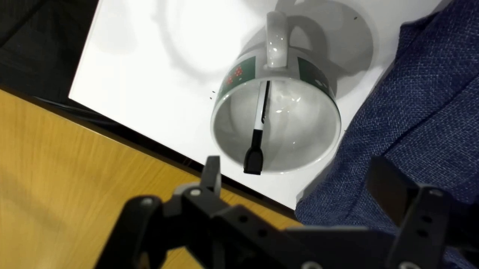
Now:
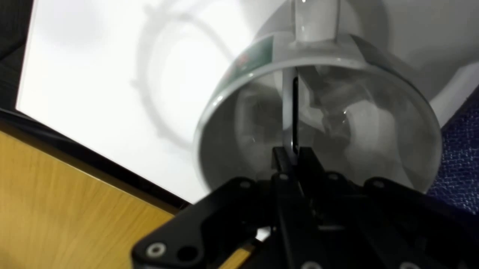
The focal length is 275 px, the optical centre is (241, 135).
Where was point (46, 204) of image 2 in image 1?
[86, 167]
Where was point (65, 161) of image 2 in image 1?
[104, 134]
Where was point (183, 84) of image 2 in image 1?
[194, 78]
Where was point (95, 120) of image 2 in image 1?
[130, 104]
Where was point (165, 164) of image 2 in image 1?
[180, 134]
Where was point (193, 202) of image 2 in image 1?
[200, 161]
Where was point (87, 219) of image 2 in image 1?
[117, 178]
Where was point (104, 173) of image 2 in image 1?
[132, 142]
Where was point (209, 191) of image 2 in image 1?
[219, 148]
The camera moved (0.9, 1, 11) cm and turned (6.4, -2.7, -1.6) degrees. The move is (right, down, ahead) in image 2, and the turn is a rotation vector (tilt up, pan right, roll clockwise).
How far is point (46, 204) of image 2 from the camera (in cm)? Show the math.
In image 1: (86, 167)
Lens distortion: small
With the camera's turn undone = (86, 167) rotated by (-6.4, 2.7, 1.6) degrees = (99, 193)
Disparity in x = 99 - 46 = 53 px
Pixels from centre = 99 - 241 = -142 px
Depth = (focal length * move right - pixels from centre * move ahead) / disparity = (275 * 0.9 - (-142) * 11) / 53 = (247.5 - (-1562)) / 53 = 1809.5 / 53 = 34.1 cm
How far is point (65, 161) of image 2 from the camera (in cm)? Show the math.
In image 1: (104, 134)
Lens distortion: small
With the camera's turn undone = (104, 134) rotated by (-6.4, 2.7, 1.6) degrees = (119, 161)
Disparity in x = 119 - 65 = 54 px
Pixels from centre = 119 - 241 = -122 px
Depth = (focal length * move right - pixels from centre * move ahead) / disparity = (275 * 0.9 - (-122) * 11) / 54 = (247.5 - (-1342)) / 54 = 1589.5 / 54 = 29.4 cm
